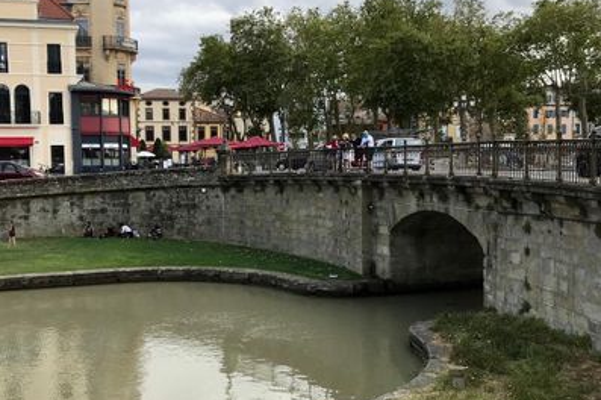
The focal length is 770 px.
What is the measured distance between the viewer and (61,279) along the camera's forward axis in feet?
84.2

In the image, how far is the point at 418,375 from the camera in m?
14.5

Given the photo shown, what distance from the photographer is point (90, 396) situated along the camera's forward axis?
14373 mm

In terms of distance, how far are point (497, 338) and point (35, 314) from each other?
13068 mm

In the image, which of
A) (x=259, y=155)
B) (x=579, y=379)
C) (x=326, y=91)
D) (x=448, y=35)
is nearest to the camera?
(x=579, y=379)

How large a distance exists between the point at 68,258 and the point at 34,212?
6.86 m

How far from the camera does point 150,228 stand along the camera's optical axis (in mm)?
35417

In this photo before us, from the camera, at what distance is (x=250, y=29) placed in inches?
1911

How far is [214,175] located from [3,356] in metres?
18.1

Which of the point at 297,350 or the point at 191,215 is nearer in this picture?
the point at 297,350

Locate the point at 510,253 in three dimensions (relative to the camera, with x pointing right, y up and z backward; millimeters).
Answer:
(4950, -1264, -18413)

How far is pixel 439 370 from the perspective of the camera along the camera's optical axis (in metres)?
14.3

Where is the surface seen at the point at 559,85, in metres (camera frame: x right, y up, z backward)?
(15.96, 7.07, -48.24)

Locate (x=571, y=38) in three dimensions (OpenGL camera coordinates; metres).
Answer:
(14.33, 8.55, -41.37)

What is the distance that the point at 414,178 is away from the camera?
2162 centimetres

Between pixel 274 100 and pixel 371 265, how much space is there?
2647 centimetres

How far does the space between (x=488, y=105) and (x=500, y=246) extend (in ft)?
102

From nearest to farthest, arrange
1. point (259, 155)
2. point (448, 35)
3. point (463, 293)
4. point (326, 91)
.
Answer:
point (463, 293), point (259, 155), point (448, 35), point (326, 91)

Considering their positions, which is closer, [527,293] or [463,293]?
[527,293]

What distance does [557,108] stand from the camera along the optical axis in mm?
46858

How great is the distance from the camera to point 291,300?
77.3ft

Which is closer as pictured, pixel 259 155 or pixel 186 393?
pixel 186 393

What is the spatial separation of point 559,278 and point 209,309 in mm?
10269
